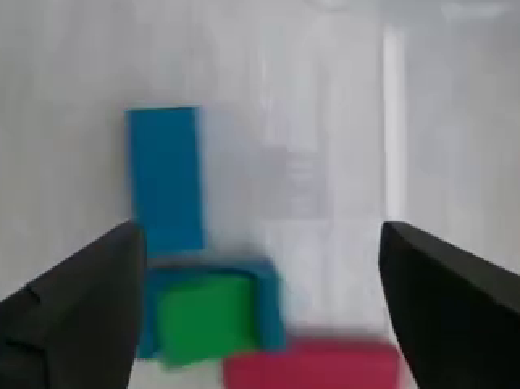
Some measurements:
### how far in front of the tool tip is the long blue block near [163, 179], along the approach
10.3 cm

### State the lateral offset of the long blue block near [163, 179] with respect to the gripper tips.
left: 3.0 cm

### aim check on the green block near [205, 317], tolerance 5 cm
no

### offset fingertips→the red block near [314, 372], gripper frame, all three axes
right: 3.3 cm; down: 10.4 cm; forward: 7.7 cm

